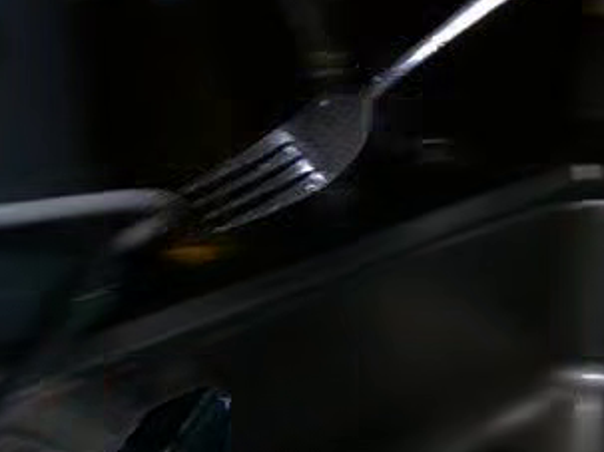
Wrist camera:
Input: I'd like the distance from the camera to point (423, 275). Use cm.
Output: ~60.8 centimetres.
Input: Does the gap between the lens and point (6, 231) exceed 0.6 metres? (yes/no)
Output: No.
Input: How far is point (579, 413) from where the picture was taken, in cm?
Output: ~68.6 centimetres.
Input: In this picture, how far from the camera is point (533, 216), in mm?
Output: ~669 millimetres.
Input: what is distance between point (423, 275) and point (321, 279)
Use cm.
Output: ~9.0 centimetres.
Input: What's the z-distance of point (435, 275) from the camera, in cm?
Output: ~61.4 centimetres.
